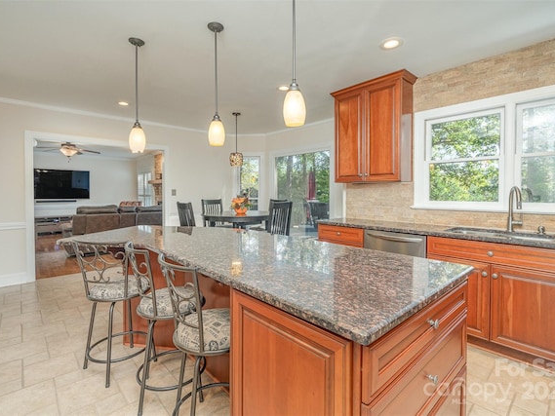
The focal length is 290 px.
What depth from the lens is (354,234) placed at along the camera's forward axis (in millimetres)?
3023

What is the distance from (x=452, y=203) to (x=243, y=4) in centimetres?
258

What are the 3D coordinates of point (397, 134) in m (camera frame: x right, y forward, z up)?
(1.22, 2.94, 0.74)

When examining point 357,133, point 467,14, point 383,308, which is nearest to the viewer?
point 383,308

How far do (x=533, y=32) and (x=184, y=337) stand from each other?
320cm

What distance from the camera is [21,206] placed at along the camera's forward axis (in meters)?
4.01

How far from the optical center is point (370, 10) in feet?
6.45

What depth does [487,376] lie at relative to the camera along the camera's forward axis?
195 centimetres

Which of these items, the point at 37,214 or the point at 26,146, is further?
the point at 37,214

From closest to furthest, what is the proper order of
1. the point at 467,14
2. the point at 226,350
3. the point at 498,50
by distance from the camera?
the point at 226,350
the point at 467,14
the point at 498,50

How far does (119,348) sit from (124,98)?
2.99 m

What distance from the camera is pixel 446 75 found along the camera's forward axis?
2.89 m

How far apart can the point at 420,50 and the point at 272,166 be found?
3.66 metres

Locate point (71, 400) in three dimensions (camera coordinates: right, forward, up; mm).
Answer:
(-1215, 1755, -1142)

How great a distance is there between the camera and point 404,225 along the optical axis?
2.91 meters

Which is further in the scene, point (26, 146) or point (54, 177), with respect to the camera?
point (54, 177)

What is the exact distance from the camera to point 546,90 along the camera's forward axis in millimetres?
2305

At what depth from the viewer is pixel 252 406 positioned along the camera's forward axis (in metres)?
1.11

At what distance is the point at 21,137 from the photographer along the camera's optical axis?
400cm

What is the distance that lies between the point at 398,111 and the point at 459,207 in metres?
1.13

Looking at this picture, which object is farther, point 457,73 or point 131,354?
point 457,73

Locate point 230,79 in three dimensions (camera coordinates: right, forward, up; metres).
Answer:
(-0.50, 3.17, 1.39)

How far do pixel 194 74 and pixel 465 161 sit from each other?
287 cm
